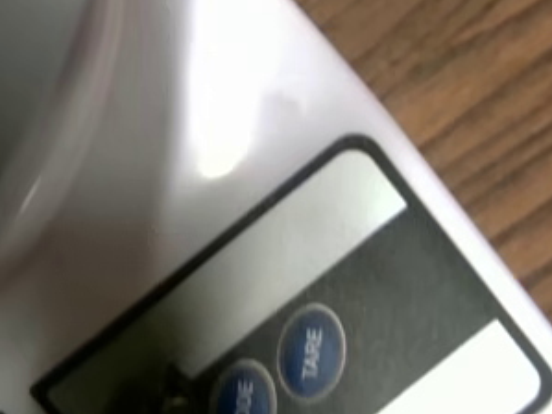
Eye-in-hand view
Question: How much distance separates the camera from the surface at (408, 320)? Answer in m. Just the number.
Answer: 0.103

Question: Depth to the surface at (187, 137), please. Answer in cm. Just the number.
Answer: 9.5

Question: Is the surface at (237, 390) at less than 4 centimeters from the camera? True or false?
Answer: false

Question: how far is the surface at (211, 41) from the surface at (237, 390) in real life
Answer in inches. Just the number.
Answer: 2.2

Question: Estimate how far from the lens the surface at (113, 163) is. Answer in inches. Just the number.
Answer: 3.7

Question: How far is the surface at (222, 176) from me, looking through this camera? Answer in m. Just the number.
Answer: 0.096

